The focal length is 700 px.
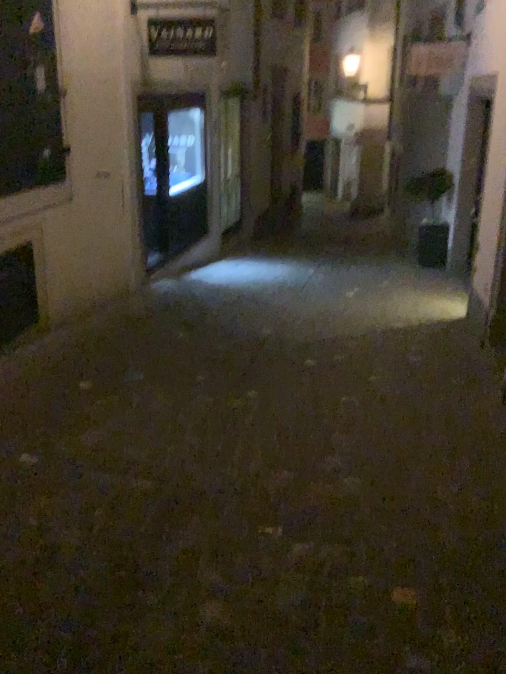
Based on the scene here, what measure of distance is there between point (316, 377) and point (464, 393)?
88cm

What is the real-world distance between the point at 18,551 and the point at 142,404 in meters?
1.47

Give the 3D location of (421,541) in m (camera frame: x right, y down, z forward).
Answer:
(0.64, 0.78, 2.67)

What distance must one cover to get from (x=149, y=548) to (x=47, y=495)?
1.91 ft

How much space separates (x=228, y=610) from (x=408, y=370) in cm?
248

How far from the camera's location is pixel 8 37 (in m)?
4.41

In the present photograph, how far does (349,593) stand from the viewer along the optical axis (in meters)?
2.34

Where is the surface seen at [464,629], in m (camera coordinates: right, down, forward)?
(0.66, 0.91, 2.18)

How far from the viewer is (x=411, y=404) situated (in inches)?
159

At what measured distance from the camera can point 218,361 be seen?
442 cm

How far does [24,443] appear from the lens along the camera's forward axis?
341 cm

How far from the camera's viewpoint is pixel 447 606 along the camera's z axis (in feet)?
7.50

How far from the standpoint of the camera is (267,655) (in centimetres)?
202

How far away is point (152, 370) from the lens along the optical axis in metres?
4.18

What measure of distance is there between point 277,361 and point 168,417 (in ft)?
3.09

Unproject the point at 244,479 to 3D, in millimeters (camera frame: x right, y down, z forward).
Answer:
(-39, 645, 3165)

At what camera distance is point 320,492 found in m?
3.05

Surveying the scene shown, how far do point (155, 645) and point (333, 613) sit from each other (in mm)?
578
